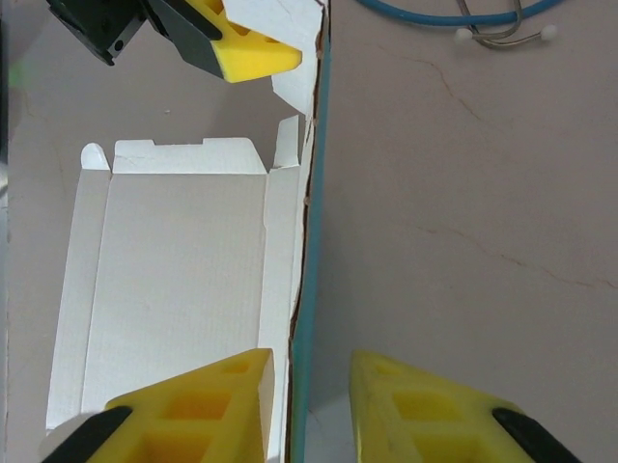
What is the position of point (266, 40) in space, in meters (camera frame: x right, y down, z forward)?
(-0.018, -0.084, 0.166)

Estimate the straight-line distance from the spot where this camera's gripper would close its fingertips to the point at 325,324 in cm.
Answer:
18.2

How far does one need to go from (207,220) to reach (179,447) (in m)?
0.263

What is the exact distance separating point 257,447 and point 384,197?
0.246 metres

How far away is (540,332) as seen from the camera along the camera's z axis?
0.253 m

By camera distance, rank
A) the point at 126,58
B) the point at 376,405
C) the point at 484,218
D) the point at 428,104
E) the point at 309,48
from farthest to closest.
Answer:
1. the point at 126,58
2. the point at 428,104
3. the point at 484,218
4. the point at 309,48
5. the point at 376,405

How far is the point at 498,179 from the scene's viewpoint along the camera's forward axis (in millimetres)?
292

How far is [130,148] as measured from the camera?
31.5cm

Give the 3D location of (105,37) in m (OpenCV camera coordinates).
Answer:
(-0.095, -0.092, 0.178)

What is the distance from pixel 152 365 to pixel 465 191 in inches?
10.66

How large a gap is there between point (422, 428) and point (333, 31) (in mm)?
380

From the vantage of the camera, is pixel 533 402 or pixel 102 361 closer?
pixel 533 402

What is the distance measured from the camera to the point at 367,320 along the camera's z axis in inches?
10.62

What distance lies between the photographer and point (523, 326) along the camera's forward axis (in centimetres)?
25.5

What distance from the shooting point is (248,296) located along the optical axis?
0.939ft

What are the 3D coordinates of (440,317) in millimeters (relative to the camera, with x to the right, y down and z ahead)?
(93, 60, 264)

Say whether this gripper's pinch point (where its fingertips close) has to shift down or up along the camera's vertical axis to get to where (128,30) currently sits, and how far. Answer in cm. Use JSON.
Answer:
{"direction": "up", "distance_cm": 13.4}

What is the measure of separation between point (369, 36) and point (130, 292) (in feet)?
1.021

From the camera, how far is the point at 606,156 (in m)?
0.287

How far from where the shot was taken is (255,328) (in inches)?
10.94

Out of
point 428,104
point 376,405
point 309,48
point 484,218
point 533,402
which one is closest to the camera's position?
point 376,405

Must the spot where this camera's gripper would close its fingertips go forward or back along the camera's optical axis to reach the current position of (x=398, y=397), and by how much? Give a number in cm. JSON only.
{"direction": "back", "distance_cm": 2.4}

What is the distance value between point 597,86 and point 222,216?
0.325 m

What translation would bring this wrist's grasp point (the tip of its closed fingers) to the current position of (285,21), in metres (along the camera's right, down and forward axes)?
(-0.011, -0.122, 0.065)

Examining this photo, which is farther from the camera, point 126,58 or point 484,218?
point 126,58

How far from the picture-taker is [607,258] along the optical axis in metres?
0.262

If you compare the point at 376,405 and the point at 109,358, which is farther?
the point at 109,358
